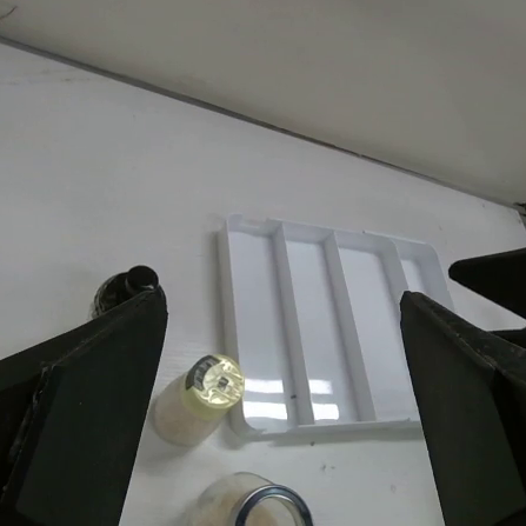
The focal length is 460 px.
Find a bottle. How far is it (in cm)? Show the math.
Location: (125, 285)
Endpoints: (93, 302), (154, 272)
Size in pixels = √((154 − 93)² + (302 − 272)²) = 68 px
Physical size ≈ 5.6 cm
Depth = focal length × physical size ÷ size in pixels = 460 × 5.6 ÷ 68 = 37.9 cm
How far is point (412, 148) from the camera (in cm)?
85.8
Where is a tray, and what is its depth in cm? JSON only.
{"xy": [311, 291], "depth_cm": 60.6}
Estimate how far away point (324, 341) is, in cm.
57.2
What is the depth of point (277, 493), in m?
0.350
